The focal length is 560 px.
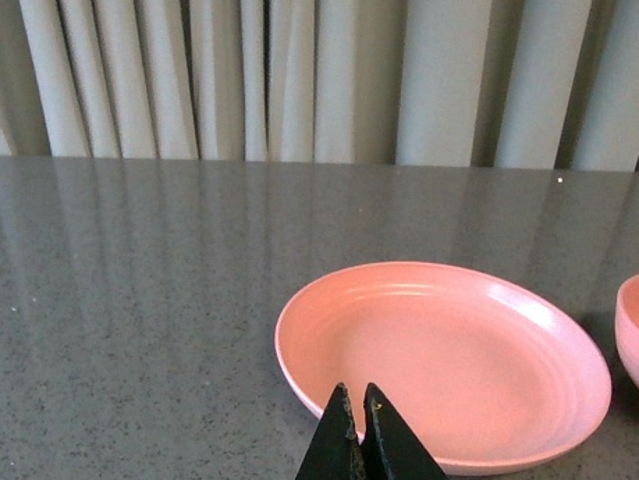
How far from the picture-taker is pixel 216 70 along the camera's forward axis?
673mm

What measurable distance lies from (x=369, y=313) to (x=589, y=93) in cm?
49.8

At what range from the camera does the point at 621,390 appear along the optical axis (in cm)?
34.4

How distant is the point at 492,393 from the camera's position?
333mm

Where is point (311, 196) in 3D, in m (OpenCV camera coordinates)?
(-0.010, -0.048, 0.629)

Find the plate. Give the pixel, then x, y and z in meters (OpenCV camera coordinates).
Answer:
(442, 359), at (0.079, 0.078, 0.359)

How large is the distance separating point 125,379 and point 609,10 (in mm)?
666

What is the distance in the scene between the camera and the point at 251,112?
0.703m

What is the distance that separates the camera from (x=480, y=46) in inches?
26.65

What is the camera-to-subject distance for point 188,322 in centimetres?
39.2

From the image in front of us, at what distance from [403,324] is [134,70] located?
476mm

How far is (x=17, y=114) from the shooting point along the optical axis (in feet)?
2.352

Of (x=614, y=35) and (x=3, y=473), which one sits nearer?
(x=3, y=473)

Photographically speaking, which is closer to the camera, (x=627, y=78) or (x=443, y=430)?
(x=443, y=430)

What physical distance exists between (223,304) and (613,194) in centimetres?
50.6

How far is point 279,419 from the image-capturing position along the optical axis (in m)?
0.307

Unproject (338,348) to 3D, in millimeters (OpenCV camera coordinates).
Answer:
(13, 72, 365)

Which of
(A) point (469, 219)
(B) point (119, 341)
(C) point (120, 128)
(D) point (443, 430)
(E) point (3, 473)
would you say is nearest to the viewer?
(E) point (3, 473)
